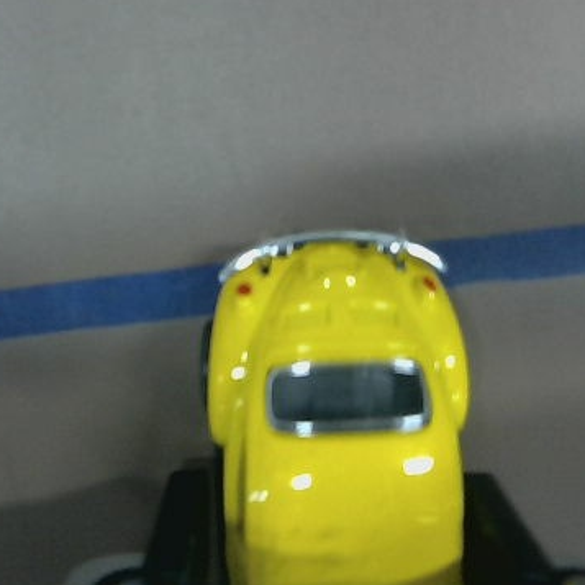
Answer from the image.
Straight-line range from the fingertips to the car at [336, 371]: 4.3 centimetres.
